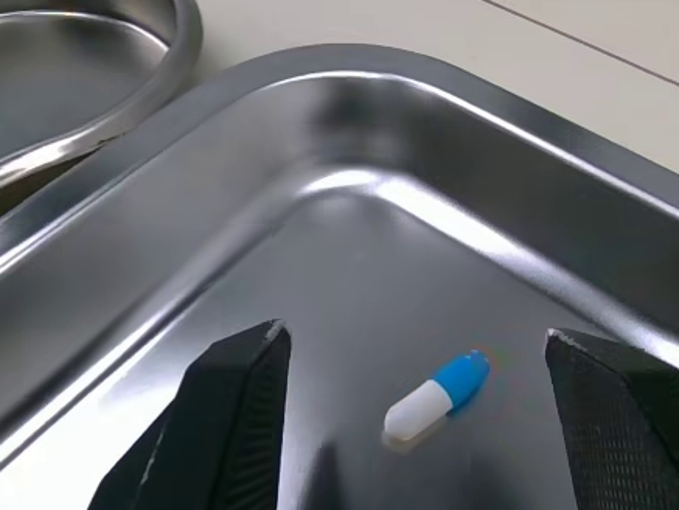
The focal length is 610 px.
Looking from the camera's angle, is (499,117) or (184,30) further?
(184,30)

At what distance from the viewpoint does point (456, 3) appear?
0.225m

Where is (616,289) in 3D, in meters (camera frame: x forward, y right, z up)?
(0.134, 0.063, -0.008)

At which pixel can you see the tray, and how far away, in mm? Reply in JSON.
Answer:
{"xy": [339, 221], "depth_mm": 157}

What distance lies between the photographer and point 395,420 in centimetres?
12.3

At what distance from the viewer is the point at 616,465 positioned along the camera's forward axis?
7.2 cm

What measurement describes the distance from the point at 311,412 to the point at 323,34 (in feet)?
0.460

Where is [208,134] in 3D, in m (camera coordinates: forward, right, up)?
(0.144, -0.030, 0.027)

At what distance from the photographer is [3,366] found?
0.396ft

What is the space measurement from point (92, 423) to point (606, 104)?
169mm

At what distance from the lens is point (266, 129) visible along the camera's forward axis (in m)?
0.150

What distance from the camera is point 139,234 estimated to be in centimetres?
13.6

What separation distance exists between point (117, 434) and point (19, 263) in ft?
0.126

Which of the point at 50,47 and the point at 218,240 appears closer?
the point at 218,240

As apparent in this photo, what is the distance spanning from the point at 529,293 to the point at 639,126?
0.250ft

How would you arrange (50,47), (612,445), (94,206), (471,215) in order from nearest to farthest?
1. (612,445)
2. (94,206)
3. (471,215)
4. (50,47)

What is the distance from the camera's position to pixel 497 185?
14.5cm

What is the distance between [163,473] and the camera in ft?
0.203
